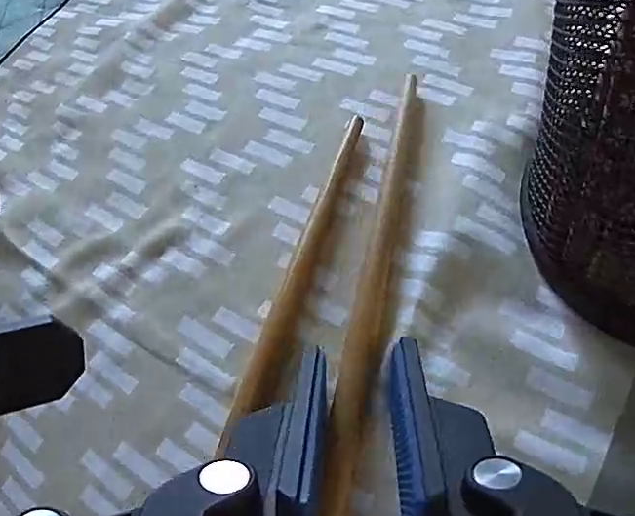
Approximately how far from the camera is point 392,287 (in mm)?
144

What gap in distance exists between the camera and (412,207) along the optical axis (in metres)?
0.156

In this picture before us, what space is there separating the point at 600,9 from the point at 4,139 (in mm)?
208

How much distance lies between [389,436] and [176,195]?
9.5cm

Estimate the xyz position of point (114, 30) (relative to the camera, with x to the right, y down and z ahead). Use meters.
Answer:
(-0.087, -0.095, 0.231)

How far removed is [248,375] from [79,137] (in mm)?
116

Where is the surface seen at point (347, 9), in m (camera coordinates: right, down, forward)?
(0.011, -0.093, 0.211)

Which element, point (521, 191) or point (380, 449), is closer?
point (380, 449)

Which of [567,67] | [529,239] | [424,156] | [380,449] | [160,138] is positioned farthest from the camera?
[160,138]

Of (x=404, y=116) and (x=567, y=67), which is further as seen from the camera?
(x=404, y=116)

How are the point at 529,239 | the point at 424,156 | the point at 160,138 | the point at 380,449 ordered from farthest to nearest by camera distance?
the point at 160,138
the point at 424,156
the point at 529,239
the point at 380,449

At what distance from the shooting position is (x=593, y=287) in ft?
0.407

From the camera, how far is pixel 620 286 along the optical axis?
117mm

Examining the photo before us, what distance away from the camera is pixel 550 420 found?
0.390 feet

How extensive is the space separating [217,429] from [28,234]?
0.094 meters

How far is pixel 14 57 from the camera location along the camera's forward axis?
24.1 cm

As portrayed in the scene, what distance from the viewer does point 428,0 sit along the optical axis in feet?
0.676

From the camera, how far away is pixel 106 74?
0.215 metres

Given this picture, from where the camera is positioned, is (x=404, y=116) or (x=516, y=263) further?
(x=404, y=116)

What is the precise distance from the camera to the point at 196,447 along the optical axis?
13.0cm

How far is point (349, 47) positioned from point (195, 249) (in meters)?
0.090

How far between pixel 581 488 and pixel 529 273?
0.054 meters

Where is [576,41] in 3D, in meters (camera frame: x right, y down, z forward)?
(0.046, -0.038, 0.094)
